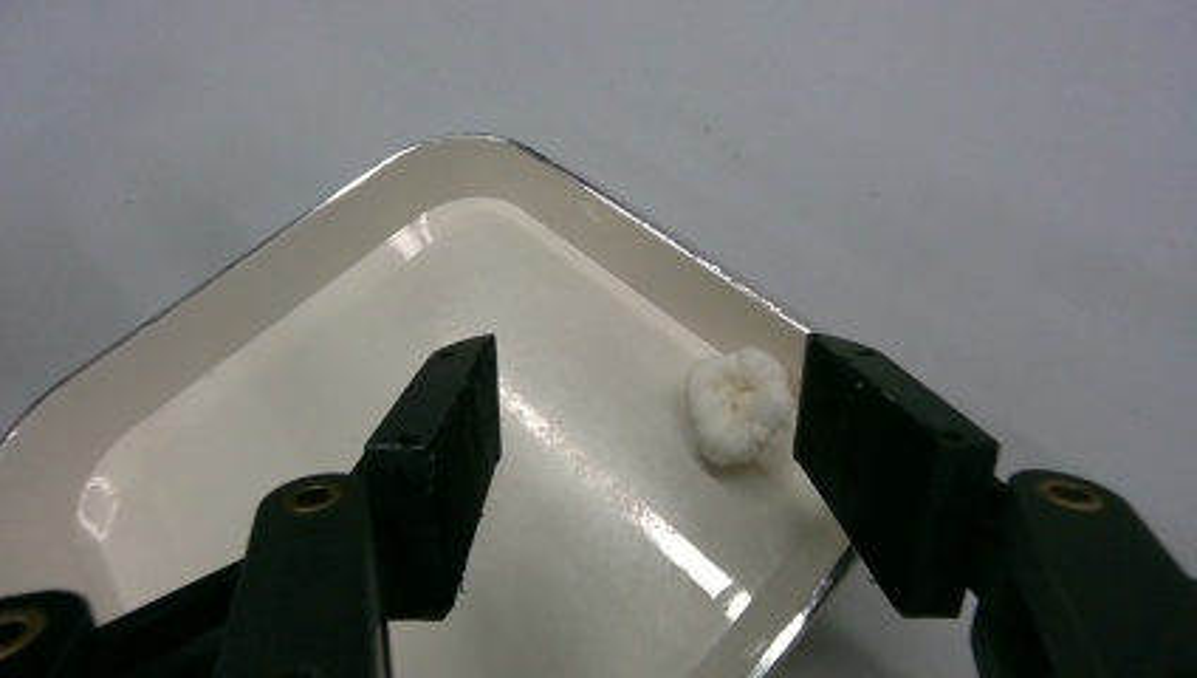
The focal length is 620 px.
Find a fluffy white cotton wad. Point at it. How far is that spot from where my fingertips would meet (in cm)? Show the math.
Where the fingertips would meet: pixel (645, 374), depth ~ 11.2 cm
Fluffy white cotton wad: pixel (738, 388), depth ~ 12.2 cm
Forward = object depth - fingertip depth = 12.2 - 11.2 = 1.0 cm
Right of the fingertips ~ 1.9 cm
Down from the fingertips ~ 0.3 cm
Total distance = sqrt(forward**2 + right**2 + down**2) = sqrt(1.0**2 + 1.9**2 + 0.3**2) = 2.2 cm
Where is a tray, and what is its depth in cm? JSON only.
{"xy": [659, 563], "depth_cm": 11.8}
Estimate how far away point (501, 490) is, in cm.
13.1
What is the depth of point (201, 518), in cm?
13.8
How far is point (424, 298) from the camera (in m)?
0.16
